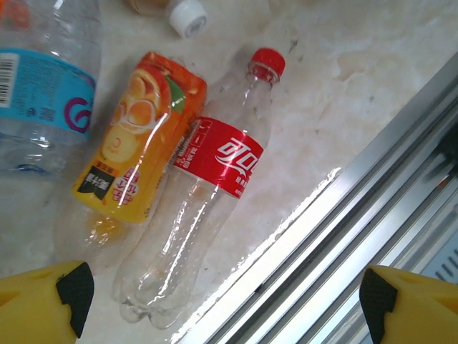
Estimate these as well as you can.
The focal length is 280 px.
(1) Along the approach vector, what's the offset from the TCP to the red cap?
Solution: Still 0.185 m.
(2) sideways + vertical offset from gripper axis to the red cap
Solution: About 0.036 m to the right and 0.055 m up.
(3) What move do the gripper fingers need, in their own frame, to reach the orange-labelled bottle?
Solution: It needs 0.065 m to the left, 0.003 m up and 0.123 m forward.
